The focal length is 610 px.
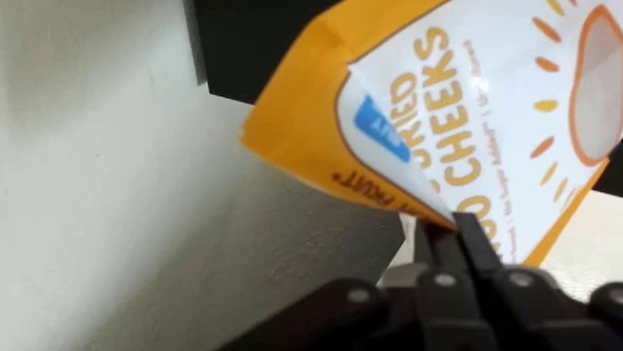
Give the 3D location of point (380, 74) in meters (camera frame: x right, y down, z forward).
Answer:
(0.015, -0.022, 0.136)

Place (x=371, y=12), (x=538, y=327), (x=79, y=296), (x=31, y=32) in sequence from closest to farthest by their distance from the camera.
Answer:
(x=538, y=327) → (x=371, y=12) → (x=31, y=32) → (x=79, y=296)

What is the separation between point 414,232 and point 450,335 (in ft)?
0.204

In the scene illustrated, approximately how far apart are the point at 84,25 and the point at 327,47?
227 millimetres

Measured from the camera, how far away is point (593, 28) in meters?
0.166

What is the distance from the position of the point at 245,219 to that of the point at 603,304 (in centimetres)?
41.5

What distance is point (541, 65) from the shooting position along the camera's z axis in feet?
0.520

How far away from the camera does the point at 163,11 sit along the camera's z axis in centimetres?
36.6

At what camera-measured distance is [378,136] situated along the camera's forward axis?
137 mm

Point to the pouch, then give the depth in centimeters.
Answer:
(513, 89), 15.5 centimeters

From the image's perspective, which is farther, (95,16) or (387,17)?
(95,16)

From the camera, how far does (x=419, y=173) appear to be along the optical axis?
146mm

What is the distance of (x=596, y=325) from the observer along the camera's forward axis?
10.3cm

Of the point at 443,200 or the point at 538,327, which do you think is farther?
the point at 443,200

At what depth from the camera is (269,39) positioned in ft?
1.236

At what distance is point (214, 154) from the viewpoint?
453 mm

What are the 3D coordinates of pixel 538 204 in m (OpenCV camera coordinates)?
(0.063, 0.008, 0.169)

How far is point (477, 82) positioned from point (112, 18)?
0.243 metres
